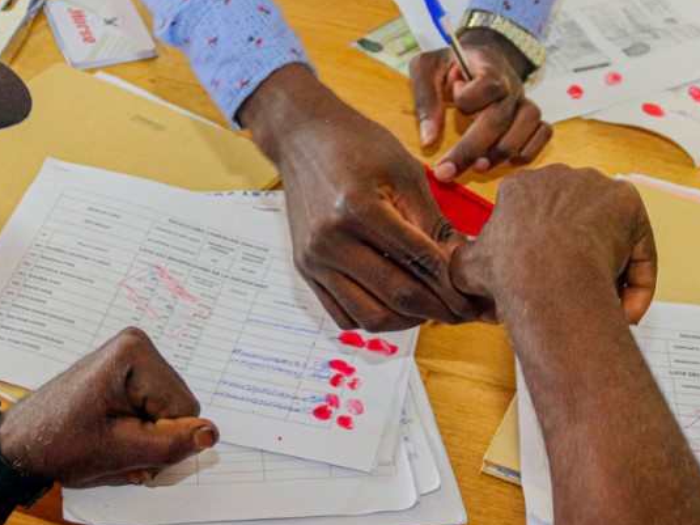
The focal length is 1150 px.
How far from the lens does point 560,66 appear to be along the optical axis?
139 cm

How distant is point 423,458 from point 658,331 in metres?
0.26

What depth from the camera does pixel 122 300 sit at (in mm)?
1084

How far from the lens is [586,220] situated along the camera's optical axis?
959mm

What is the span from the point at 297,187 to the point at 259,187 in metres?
0.12

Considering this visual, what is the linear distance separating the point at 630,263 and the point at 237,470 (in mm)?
381

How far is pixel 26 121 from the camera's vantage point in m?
1.26

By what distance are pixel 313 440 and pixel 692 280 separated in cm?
42

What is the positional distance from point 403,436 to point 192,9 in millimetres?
516

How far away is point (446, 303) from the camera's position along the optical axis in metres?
1.02

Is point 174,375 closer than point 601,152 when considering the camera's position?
Yes

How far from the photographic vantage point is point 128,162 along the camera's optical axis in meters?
1.23

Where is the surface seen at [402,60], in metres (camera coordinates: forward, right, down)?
(1.39, 0.06, -0.24)

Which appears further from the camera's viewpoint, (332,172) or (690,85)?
(690,85)

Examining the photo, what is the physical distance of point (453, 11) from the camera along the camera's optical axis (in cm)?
145

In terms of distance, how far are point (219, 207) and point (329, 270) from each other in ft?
0.62

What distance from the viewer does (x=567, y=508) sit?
830mm

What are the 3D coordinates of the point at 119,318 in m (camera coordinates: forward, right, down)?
(1.07, -0.22, 0.05)

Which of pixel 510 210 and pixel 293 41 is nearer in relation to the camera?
pixel 510 210

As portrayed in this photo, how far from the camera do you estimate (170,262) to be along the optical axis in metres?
1.12

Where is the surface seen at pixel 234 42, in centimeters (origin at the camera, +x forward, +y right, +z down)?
(119, -12, -23)
